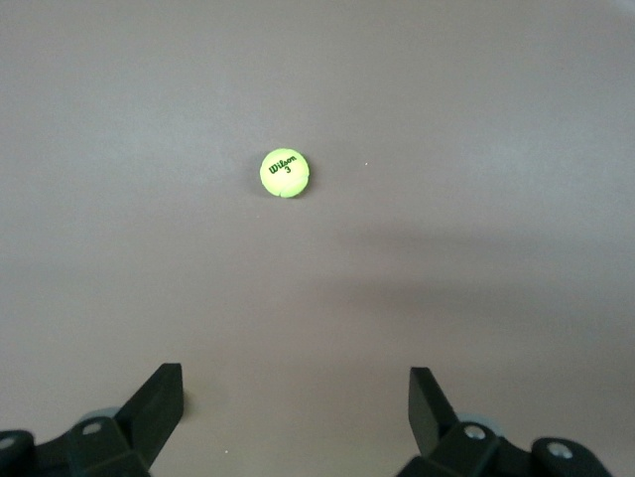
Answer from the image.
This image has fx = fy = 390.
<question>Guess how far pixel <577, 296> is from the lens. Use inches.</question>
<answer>24 in</answer>
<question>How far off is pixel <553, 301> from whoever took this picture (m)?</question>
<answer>0.62 m</answer>
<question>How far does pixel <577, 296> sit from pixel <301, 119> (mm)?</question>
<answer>526 mm</answer>
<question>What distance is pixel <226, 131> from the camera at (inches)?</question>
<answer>23 in</answer>
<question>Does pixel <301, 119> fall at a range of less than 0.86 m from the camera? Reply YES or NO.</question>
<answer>YES</answer>
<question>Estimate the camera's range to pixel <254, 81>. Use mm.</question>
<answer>565 mm</answer>
